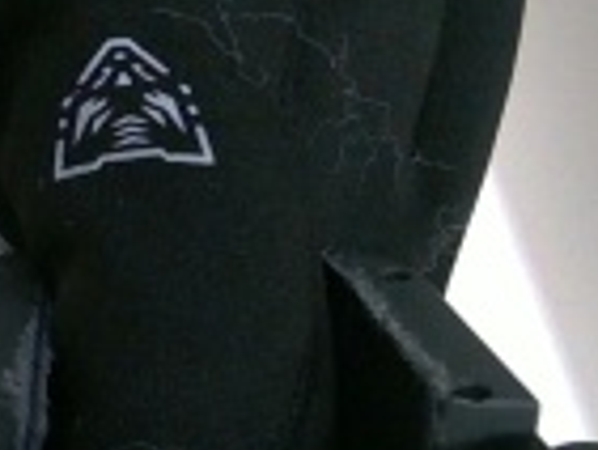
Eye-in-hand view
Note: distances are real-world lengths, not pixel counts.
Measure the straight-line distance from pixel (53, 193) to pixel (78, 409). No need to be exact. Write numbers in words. one inch
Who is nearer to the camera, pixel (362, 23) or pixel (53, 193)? pixel (53, 193)
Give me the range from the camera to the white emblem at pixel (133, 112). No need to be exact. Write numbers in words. four inches
